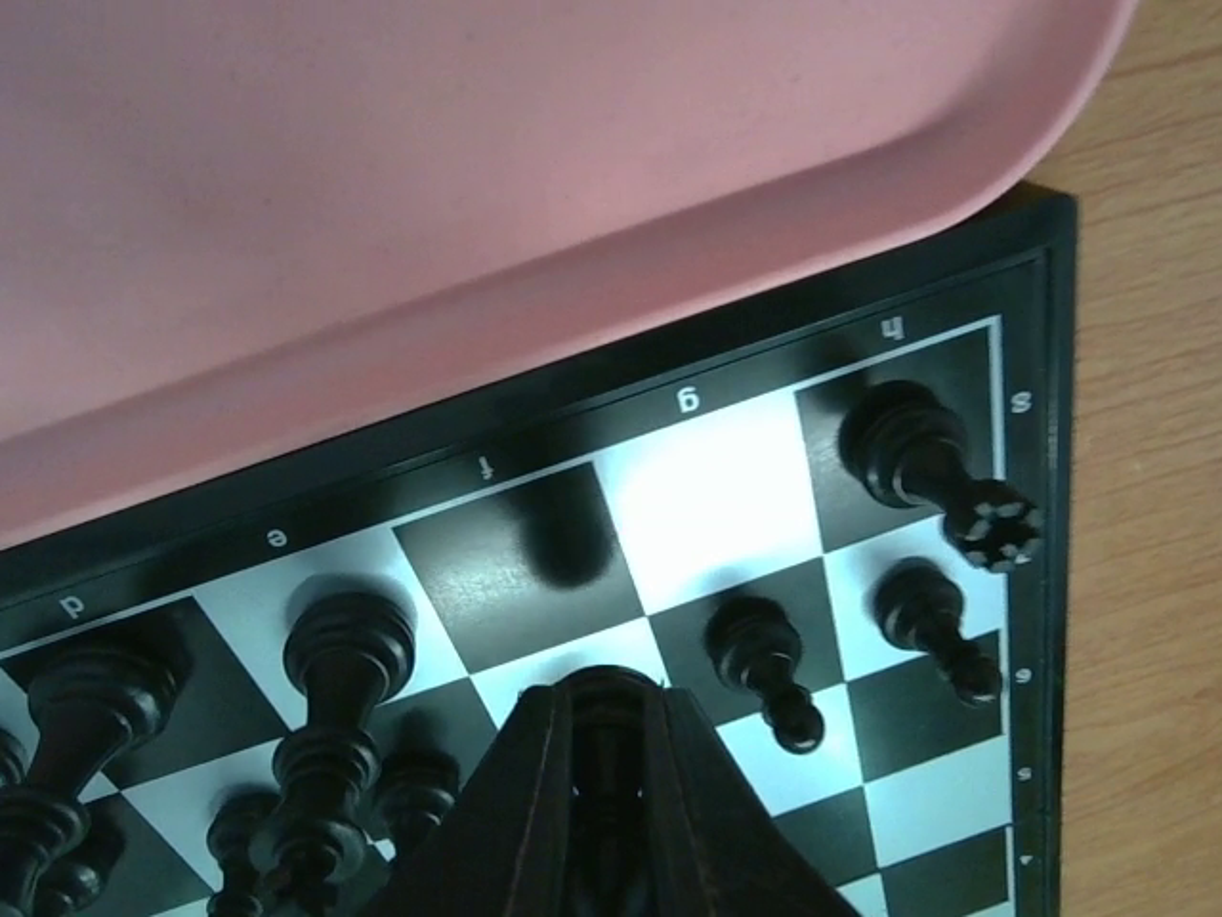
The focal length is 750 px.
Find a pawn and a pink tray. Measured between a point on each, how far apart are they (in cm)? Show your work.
Pawn: pixel (753, 644), depth: about 12.5 cm
Pink tray: pixel (294, 220), depth: about 10.2 cm
Offset across the image: about 9.3 cm
Depth offset = 12.5 - 10.2 = 2.3 cm
Total distance = sqrt(offset across the image^2 + depth offset^2) = sqrt(9.3^2 + 2.3^2) = 9.6 cm
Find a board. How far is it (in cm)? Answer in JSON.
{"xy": [562, 516], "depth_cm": 11.5}
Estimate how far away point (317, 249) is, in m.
0.10
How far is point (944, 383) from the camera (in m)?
0.11
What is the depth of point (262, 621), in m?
0.12
